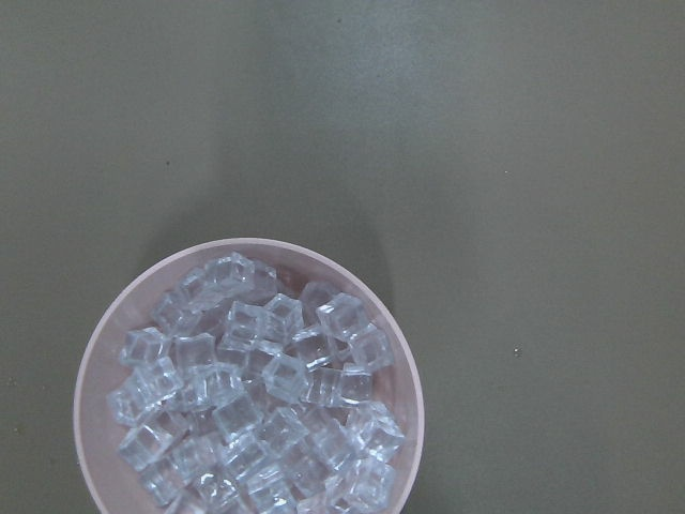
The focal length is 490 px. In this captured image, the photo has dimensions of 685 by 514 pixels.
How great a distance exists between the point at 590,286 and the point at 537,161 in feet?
0.33

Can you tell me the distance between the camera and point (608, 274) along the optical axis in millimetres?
361

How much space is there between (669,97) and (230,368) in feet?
1.21

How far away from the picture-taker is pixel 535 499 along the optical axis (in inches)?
14.06

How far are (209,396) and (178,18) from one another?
0.29 m

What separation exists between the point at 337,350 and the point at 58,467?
24.8 cm

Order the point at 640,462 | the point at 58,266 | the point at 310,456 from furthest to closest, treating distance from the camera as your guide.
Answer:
the point at 58,266 → the point at 640,462 → the point at 310,456

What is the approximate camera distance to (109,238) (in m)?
0.39

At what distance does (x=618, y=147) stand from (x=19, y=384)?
1.613ft

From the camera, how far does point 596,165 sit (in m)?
0.36

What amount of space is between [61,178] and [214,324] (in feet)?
0.61

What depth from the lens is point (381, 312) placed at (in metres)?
0.28

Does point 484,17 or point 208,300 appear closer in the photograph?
point 208,300

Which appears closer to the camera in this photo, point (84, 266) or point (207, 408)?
point (207, 408)

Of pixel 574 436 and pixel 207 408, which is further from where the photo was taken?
pixel 574 436

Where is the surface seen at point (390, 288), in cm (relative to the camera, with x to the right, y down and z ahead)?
(3.5, 2.5, 37.1)

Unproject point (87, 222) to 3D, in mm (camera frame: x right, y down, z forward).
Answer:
(-202, -26, 389)

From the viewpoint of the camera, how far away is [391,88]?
0.38m

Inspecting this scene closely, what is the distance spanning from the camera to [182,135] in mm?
387

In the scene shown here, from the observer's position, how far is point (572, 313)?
36.2cm

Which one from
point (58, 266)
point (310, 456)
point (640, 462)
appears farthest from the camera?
point (58, 266)

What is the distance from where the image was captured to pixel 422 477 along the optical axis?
0.36 meters

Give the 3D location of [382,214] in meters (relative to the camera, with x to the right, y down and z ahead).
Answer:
(0.029, -0.031, 0.374)
